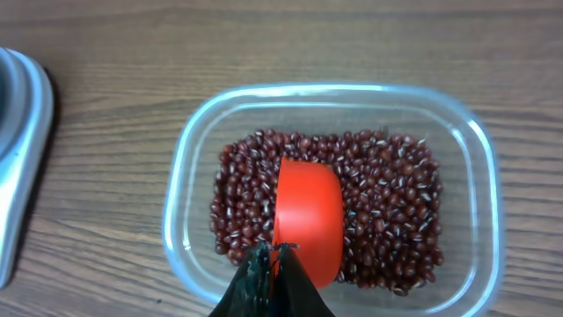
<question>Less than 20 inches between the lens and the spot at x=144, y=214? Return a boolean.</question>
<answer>true</answer>
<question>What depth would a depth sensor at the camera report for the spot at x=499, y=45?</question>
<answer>approximately 8.2 inches</answer>
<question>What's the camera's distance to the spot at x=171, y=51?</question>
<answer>approximately 10.6 inches</answer>
